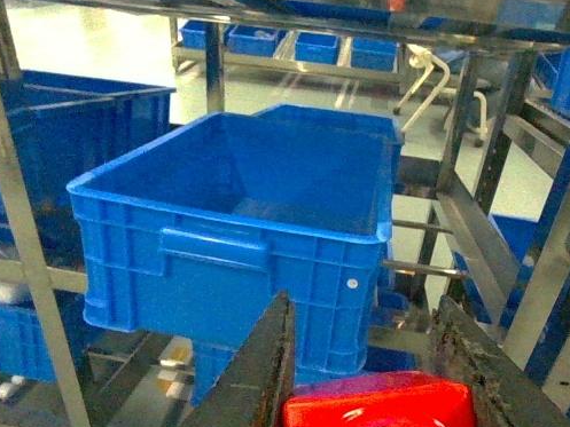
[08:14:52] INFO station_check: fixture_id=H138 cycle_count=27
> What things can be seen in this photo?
Several plastic bins, metal racking, dark gripper fingers and a glossy red object are in view.
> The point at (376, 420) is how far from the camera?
About 2.7 inches.
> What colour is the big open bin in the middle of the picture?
Blue
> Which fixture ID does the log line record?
The log line records fixture ID H138.
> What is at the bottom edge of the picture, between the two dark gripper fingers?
It is a glossy red object with a white patch, only partly in view.
